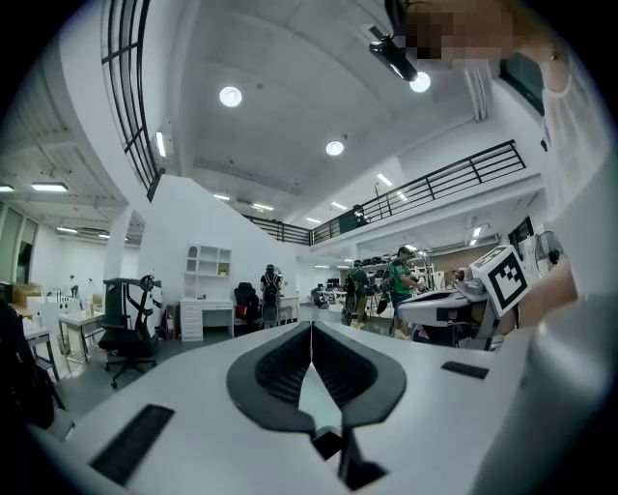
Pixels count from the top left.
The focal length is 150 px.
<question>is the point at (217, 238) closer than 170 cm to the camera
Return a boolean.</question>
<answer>False</answer>
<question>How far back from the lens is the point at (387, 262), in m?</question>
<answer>Around 3.911 m.</answer>
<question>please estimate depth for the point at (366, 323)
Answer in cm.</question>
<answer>Around 338.3 cm.</answer>
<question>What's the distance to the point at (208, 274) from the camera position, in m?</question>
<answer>Around 2.733 m.</answer>
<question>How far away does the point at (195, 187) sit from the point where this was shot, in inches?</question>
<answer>Around 114.8 in.</answer>
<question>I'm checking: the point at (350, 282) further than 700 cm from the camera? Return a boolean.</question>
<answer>False</answer>
